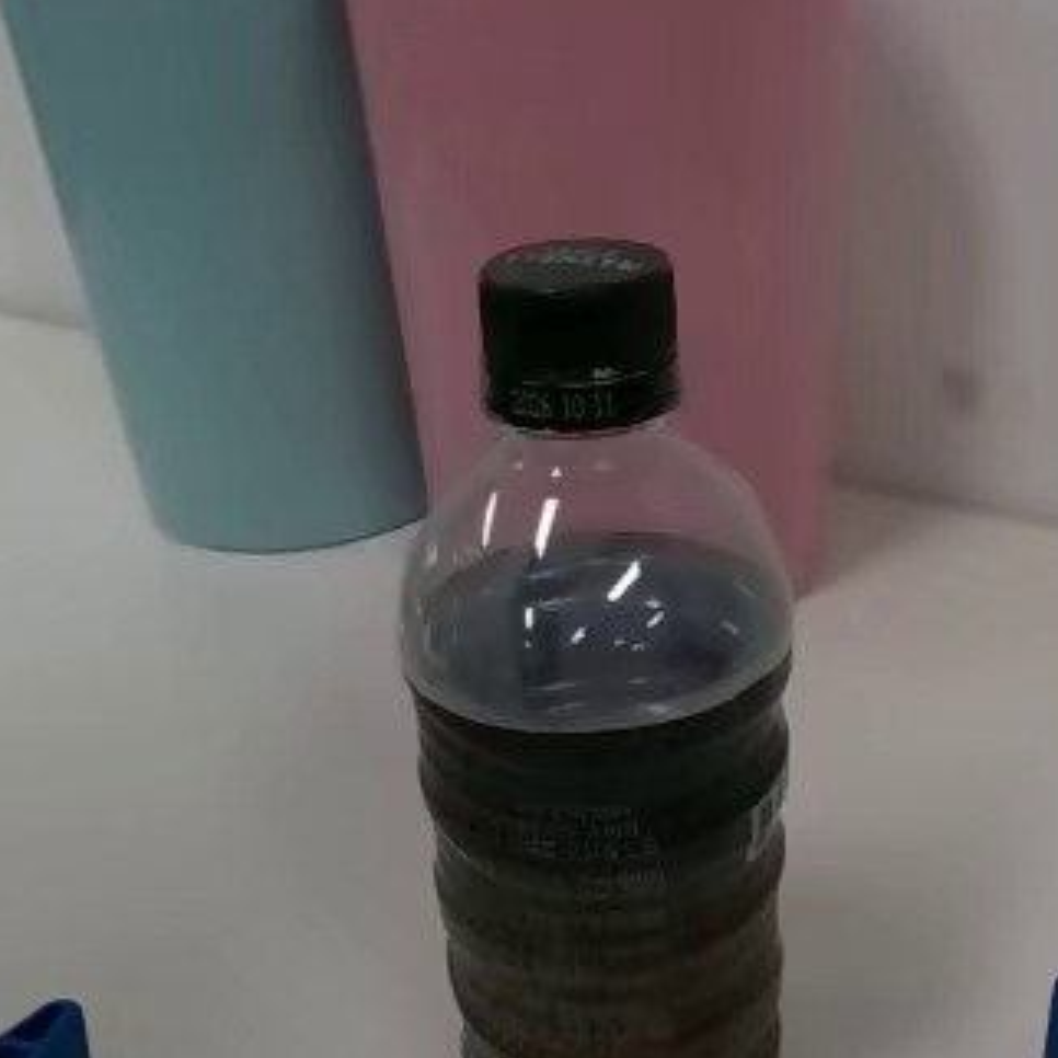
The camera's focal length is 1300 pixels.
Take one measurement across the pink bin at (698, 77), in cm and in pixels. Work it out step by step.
Actual span ≈ 14.1 cm
Edge pixels: (385, 213), (838, 235)
Apparent span = √((838 − 385)² + (235 − 213)²) = 454 px
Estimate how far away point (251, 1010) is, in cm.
31.4
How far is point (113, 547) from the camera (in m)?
0.535
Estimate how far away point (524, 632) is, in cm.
20.3
